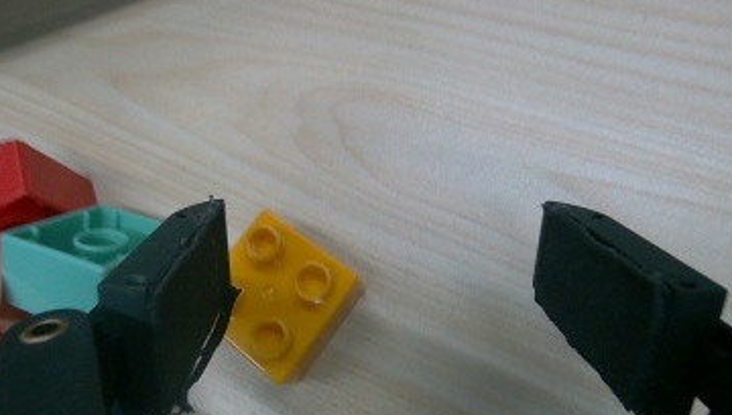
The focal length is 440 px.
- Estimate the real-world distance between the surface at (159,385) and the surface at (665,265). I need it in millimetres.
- 77 millimetres.
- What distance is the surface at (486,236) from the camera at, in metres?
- 0.128 metres.
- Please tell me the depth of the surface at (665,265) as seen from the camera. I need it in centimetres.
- 6.9 centimetres.
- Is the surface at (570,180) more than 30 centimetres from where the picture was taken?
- No.
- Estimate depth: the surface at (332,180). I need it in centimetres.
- 13.8 centimetres.
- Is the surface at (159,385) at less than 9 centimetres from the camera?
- Yes.
